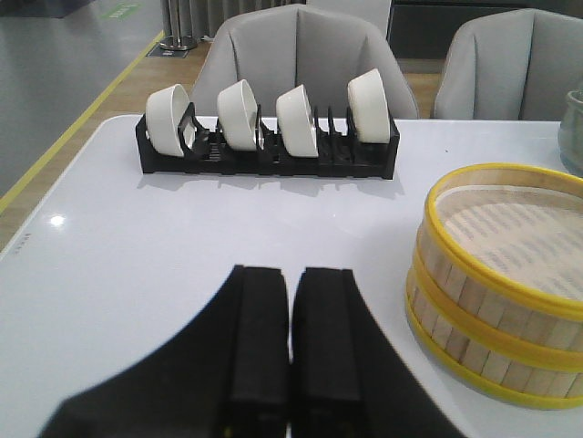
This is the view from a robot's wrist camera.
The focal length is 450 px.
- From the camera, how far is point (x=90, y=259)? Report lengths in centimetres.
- around 54.8 centimetres
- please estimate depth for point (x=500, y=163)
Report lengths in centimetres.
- around 51.3 centimetres
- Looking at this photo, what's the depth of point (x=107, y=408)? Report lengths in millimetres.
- around 64 millimetres
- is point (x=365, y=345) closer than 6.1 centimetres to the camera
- no
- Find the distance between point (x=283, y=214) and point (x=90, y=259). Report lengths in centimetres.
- around 25.4 centimetres
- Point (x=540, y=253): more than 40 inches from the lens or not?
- no
